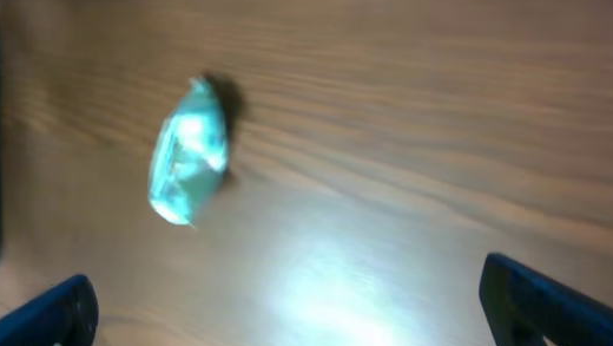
Measured in 3D, the distance from point [462, 279] to point [206, 45] is 279 mm.
Ranking point [79, 320] and point [244, 168] by depth, the farther comes out as point [244, 168].
In this image, the depth of point [462, 279] is roughly 292 mm.
Point [567, 46] is at a depth of 247 mm.
